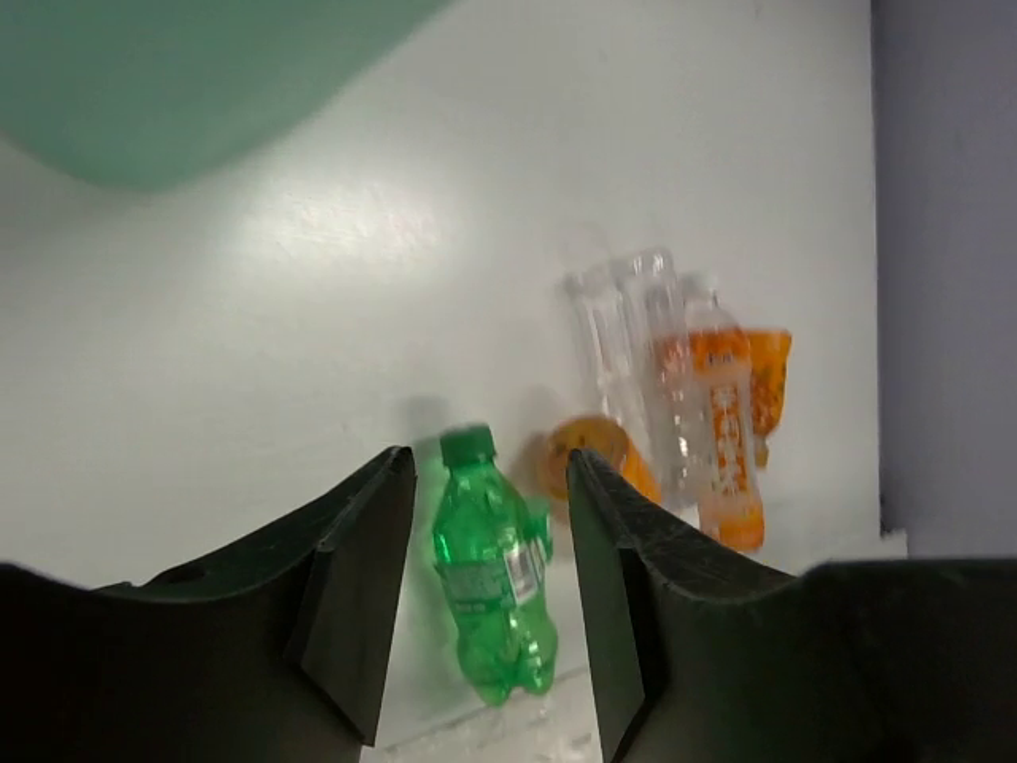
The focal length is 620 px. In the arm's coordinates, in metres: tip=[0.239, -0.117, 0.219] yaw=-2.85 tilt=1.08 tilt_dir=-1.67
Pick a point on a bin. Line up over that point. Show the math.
Bin: at (161, 80)
Going straight down, the gripper lands at: (262, 443)
Gap right in the picture ≈ -0.054 m
Gap up in the picture ≈ 0.164 m
Picture right, in the arm's axes = (cos(yaw), sin(yaw)) = (cos(-2.85), sin(-2.85)) = (-0.958, -0.287)
Picture up, in the arm's axes = (-sin(yaw), cos(yaw)) = (0.287, -0.958)
Move = gap right × picture right + gap up × picture up = -0.054 × (-0.958, -0.287) + 0.164 × (0.287, -0.958) = (0.099, -0.142) m
Target = tip + move = (0.239, -0.117) + (0.099, -0.142) = (0.338, -0.259) m
Distance to move = √(0.099² + (-0.142)²) = 0.173 m
Lined up before the move (within 0.02 m)? 0.173 ≥ 0.02, so no
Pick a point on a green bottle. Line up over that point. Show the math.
Green bottle: at (493, 579)
Going straight down, the gripper lands at: (262, 443)
Gap right in the picture ≈ 0.108 m
Gap up in the picture ≈ -0.074 m
Picture right, in the arm's axes = (cos(yaw), sin(yaw)) = (cos(-2.85), sin(-2.85)) = (-0.958, -0.287)
Picture up, in the arm's axes = (-sin(yaw), cos(yaw)) = (0.287, -0.958)
Move = gap right × picture right + gap up × picture up = 0.108 × (-0.958, -0.287) + (-0.074) × (0.287, -0.958) = (-0.125, 0.040) m
Target = tip + move = (0.239, -0.117) + (-0.125, 0.040) = (0.114, -0.077) m
Distance to move = √((-0.125)² + 0.040²) = 0.131 m
Lined up before the move (within 0.02 m)? 0.131 ≥ 0.02, so no
